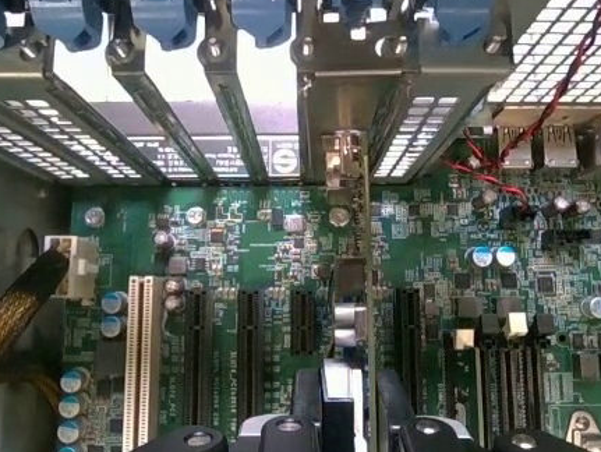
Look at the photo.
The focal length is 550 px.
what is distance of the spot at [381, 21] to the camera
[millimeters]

119 millimeters

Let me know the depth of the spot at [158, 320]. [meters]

0.214 meters

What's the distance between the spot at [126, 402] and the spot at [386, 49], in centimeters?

15.8 centimeters

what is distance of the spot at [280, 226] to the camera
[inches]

8.8 inches

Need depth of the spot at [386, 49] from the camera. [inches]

4.8 inches

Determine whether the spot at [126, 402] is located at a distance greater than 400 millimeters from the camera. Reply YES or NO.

NO

